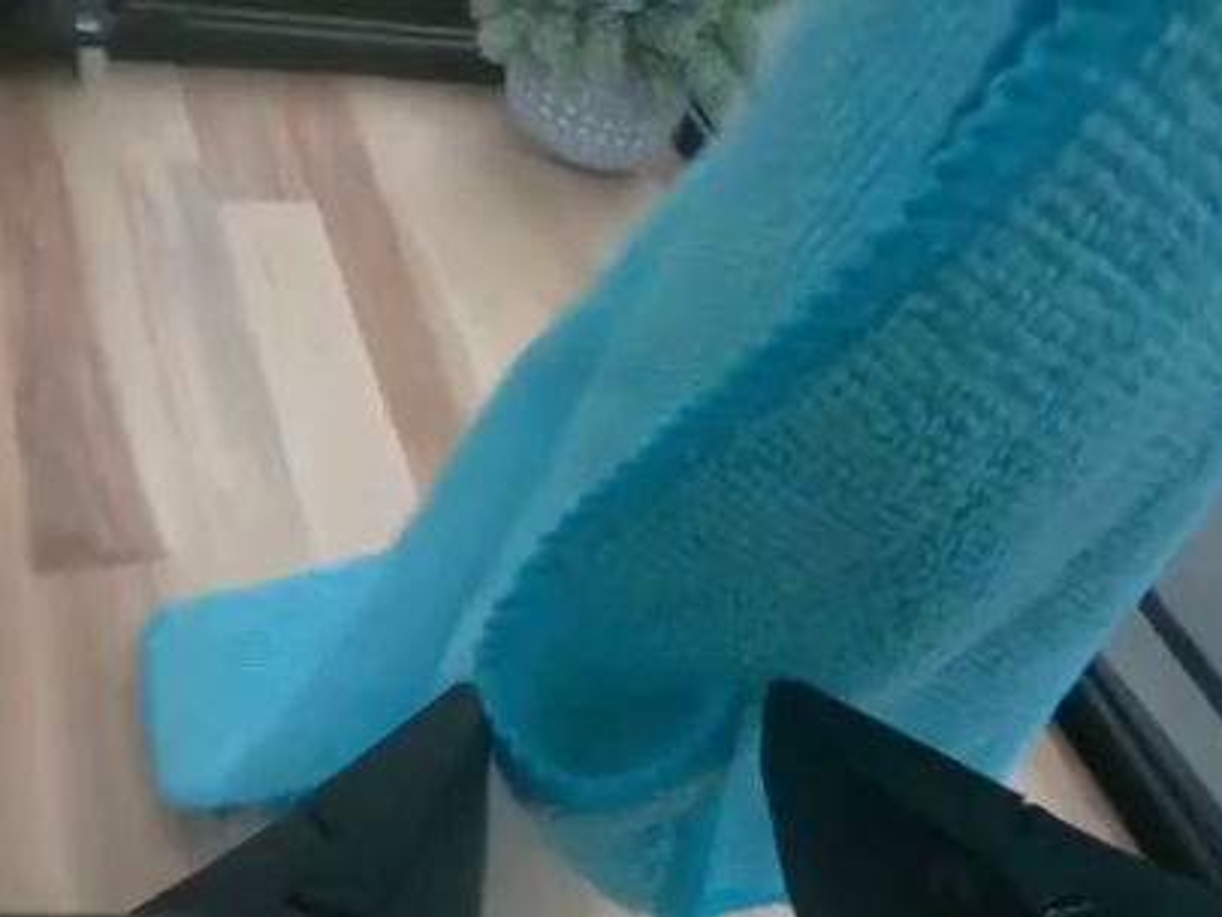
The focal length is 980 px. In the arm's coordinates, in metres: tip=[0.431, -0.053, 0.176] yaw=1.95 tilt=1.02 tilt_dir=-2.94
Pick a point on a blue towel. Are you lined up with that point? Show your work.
Blue towel: at (843, 463)
Going straight down, the gripper lands at: (630, 713)
Gap right in the image: about 0.009 m
Gap up in the image: about 0.012 m
Image right, in the arm's axes = (cos(yaw), sin(yaw)) = (cos(1.95), sin(1.95)) = (-0.370, 0.929)
Image up, in the arm's axes = (-sin(yaw), cos(yaw)) = (-0.929, -0.370)
Move = gap right * image right + gap up * image up = 0.009 * (-0.370, 0.929) + 0.012 * (-0.929, -0.370) = (-0.014, 0.004) m
Target = tip + move = (0.431, -0.053) + (-0.014, 0.004) = (0.417, -0.049) m
Distance to move = sqrt((-0.014)^2 + 0.004^2) = 0.015 m
Lined up (within 0.02 m)? 0.015 < 0.02, so yes
